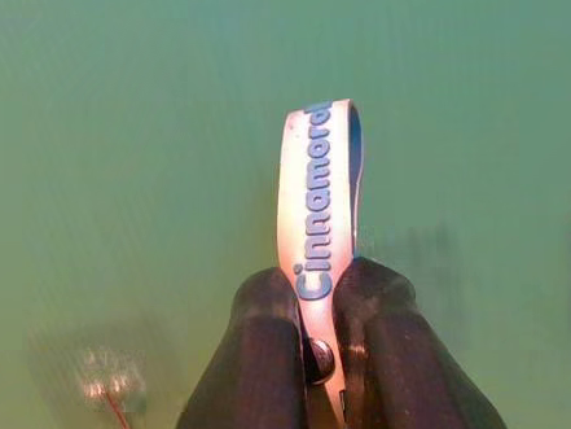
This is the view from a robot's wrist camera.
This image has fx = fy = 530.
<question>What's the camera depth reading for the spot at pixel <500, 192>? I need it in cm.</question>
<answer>15.4 centimeters</answer>
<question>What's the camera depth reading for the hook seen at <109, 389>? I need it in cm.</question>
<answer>17.9 centimeters</answer>
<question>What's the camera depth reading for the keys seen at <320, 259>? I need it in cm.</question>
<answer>9.7 centimeters</answer>
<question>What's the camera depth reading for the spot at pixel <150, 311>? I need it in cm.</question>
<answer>16.8 centimeters</answer>
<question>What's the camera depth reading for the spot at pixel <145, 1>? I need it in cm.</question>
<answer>13.6 centimeters</answer>
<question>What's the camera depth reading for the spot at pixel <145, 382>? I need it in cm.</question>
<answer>17.8 centimeters</answer>
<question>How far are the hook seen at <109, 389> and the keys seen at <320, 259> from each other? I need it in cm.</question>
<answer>11.8 centimeters</answer>
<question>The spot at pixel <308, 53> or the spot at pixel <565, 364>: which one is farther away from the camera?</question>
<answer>the spot at pixel <565, 364></answer>
